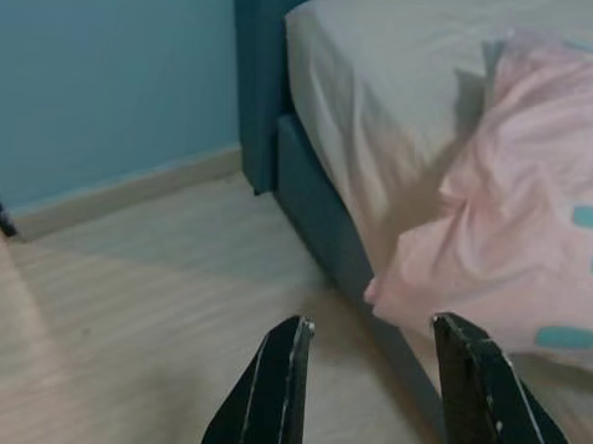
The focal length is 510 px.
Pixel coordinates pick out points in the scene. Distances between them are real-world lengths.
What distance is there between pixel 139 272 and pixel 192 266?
9.5cm

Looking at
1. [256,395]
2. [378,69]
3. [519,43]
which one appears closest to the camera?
[256,395]

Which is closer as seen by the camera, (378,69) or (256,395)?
(256,395)

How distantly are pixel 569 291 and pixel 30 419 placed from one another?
0.784m

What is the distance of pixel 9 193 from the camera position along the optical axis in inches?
35.05

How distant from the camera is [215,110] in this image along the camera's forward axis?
0.968m

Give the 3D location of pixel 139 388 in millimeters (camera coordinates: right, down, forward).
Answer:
(-250, 265, 813)

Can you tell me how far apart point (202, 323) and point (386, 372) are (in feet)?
1.076

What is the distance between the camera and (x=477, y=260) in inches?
14.30

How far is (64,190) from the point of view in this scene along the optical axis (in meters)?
0.938

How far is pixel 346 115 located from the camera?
2.168ft

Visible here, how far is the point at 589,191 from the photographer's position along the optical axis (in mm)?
349

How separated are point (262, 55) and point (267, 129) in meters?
0.140

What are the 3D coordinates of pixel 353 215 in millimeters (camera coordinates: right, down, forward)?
(76, -10, 668)

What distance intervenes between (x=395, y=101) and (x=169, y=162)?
1.796ft

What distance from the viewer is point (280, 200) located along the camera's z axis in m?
1.082

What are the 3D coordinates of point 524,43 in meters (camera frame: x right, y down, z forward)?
(0.239, -0.188, 0.518)

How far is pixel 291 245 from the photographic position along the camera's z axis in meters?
1.013

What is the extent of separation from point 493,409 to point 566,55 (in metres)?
0.506

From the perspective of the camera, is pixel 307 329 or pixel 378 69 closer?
pixel 307 329

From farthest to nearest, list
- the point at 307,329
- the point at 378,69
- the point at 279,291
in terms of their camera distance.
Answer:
1. the point at 279,291
2. the point at 378,69
3. the point at 307,329

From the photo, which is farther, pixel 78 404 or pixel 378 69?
pixel 78 404

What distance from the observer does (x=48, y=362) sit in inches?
32.72
